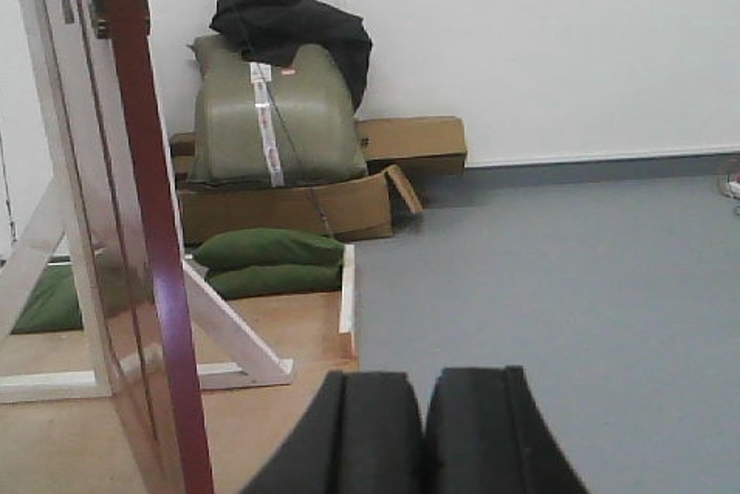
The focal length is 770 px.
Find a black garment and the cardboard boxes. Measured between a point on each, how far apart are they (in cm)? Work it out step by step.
Black garment: at (291, 22), depth ~ 289.9 cm
Cardboard boxes: at (285, 205), depth ~ 283.0 cm
Difference in the image plane ~ 69.2 cm
Depth difference = 289.9 - 283.0 = 6.9 cm
Distance = sqrt(difference in the image plane**2 + depth difference**2) = sqrt(69.2**2 + 6.9**2) = 69.5 cm
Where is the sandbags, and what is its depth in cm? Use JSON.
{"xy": [268, 250], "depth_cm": 240.8}
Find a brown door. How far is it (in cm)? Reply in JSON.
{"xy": [149, 202], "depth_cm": 93.5}
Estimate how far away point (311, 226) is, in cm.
287.2
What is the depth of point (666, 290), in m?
2.402
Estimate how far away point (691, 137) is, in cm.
350.8
